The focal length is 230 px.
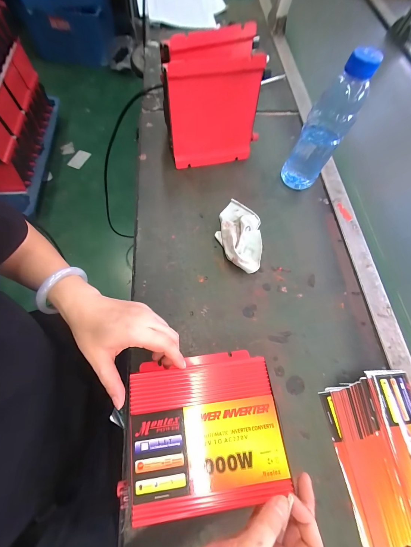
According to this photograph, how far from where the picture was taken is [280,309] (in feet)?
1.29

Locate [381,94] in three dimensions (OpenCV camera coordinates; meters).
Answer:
(0.644, -0.660, 0.898)

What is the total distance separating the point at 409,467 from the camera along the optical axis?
11.00 inches

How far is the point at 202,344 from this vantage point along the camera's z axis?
1.166 feet

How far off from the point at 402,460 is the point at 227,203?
459mm

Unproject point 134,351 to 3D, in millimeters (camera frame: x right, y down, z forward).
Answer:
(-111, 122, 343)

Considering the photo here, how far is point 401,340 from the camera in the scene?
0.38 m

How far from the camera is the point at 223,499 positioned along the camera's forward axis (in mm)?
228

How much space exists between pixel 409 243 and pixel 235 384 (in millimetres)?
992

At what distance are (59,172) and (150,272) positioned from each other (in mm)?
1341

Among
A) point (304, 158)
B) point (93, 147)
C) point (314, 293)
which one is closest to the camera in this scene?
point (314, 293)

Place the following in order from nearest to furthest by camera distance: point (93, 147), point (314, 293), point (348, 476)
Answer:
point (348, 476) → point (314, 293) → point (93, 147)

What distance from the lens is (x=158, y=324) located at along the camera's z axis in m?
0.27

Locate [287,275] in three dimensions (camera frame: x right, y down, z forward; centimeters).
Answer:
(14.5, 0.4, 41.8)

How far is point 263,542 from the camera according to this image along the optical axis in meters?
0.19

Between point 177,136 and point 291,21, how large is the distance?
0.67 metres

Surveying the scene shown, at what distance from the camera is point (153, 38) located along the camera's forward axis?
653 mm

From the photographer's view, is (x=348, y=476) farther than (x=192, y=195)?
No

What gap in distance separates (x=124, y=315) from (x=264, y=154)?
1.600 ft

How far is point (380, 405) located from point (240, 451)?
0.20m

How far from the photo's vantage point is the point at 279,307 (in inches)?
15.53

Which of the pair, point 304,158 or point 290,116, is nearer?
point 304,158

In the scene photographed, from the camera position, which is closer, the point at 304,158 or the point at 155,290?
the point at 155,290
